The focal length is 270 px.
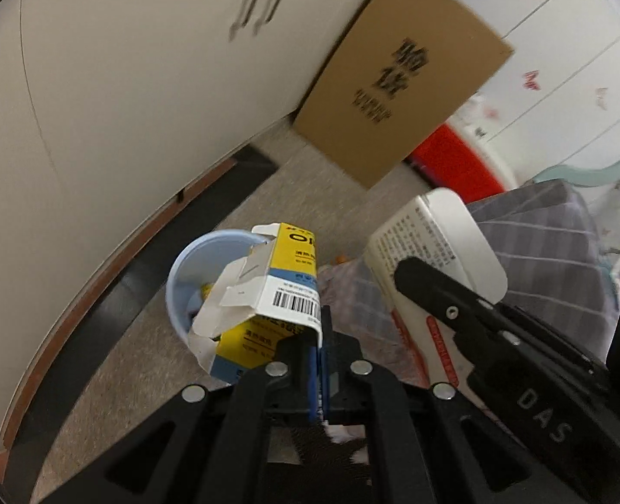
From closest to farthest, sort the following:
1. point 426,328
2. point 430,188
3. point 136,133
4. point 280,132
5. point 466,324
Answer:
point 466,324 < point 426,328 < point 136,133 < point 280,132 < point 430,188

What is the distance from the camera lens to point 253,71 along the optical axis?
50.5 centimetres

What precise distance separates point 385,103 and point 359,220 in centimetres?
45.3

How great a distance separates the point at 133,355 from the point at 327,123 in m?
1.01

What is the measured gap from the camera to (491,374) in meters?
0.06

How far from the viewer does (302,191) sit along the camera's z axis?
93.4 centimetres

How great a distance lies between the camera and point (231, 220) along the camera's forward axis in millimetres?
774

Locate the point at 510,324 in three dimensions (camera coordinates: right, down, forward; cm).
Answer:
(6.7, 2.4, 6.7)

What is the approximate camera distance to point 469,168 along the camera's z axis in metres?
1.10

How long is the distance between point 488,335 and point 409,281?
4.8 cm

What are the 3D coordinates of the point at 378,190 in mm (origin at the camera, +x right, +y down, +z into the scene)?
(299, -271, 1121)

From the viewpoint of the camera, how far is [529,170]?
1161mm

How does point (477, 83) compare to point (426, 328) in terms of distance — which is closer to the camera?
point (426, 328)

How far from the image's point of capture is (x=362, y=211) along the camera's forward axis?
1.03 metres

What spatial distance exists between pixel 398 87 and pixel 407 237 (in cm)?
83.7

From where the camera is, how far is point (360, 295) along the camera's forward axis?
1.370 feet

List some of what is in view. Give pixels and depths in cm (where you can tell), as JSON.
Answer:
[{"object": "light-blue waste bin", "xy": [191, 271]}, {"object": "black strip", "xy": [139, 284], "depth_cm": 58.9}]

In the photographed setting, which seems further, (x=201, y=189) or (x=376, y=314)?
(x=201, y=189)
